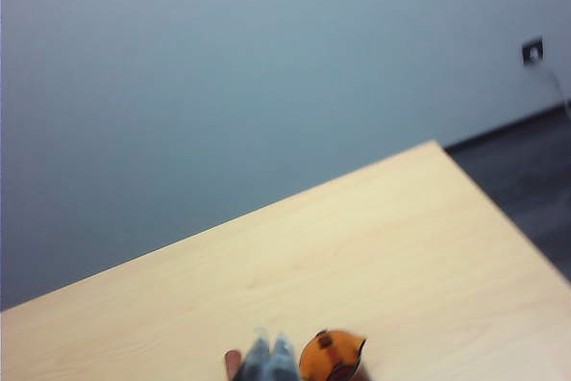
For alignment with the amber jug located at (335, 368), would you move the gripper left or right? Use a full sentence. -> Measured against the claw, the amber jug located at (335, 368) lies right.
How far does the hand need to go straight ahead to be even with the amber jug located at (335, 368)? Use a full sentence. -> Along the tool axis, the amber jug located at (335, 368) sits beyond the tool tip by 21 cm.
